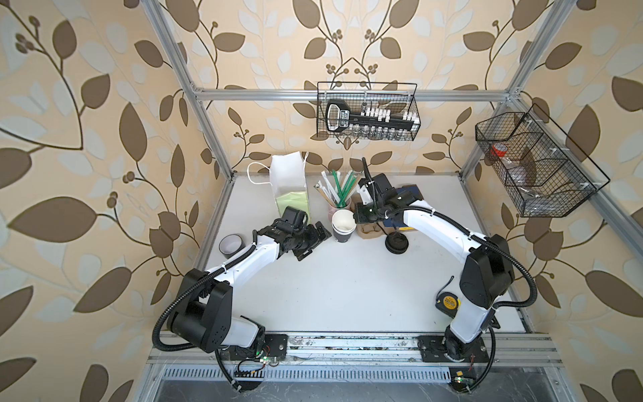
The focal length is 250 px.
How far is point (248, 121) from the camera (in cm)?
104.6
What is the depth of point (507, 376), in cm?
70.9
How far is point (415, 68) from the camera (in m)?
0.872
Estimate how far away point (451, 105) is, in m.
0.976
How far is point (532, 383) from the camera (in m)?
0.701
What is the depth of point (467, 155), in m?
1.173
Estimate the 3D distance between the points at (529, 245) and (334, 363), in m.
0.770
